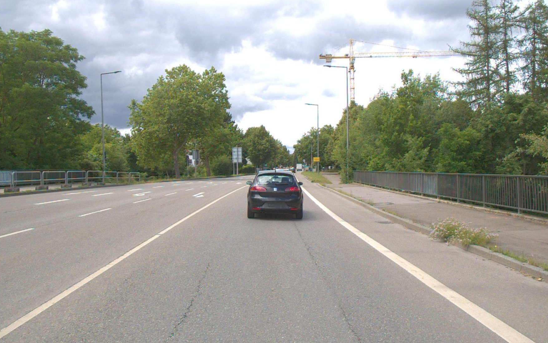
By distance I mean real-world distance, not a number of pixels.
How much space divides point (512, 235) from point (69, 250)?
28.9 ft

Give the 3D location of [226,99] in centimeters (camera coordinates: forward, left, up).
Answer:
(6837, 649, 938)

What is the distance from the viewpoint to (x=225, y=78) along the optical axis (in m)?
68.4

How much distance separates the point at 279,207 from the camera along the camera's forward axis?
14476 mm

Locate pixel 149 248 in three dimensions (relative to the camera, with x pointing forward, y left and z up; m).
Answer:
(9.51, 2.36, -1.39)

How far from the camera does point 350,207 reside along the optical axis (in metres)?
19.9

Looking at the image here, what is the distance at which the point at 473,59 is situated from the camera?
39.5 meters

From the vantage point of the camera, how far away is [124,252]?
9010 mm

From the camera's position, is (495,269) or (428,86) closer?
(495,269)

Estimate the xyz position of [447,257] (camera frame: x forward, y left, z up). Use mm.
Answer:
(8877, -3055, -1439)

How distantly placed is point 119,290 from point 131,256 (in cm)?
241

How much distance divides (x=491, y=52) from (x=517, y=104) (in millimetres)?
6692

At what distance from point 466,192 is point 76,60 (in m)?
33.5

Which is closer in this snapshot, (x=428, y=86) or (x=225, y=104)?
(x=428, y=86)

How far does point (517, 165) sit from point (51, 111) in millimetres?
31401

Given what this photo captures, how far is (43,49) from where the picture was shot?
3508 cm

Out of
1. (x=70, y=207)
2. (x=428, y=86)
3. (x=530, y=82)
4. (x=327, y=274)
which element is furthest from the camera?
(x=428, y=86)

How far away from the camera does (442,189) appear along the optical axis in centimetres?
1983

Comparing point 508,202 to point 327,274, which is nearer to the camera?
point 327,274

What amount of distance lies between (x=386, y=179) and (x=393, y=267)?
74.4ft

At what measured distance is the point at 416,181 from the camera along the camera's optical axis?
77.0 ft

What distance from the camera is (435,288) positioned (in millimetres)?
6502

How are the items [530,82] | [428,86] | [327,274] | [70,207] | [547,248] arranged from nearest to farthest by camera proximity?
[327,274] < [547,248] < [70,207] < [530,82] < [428,86]
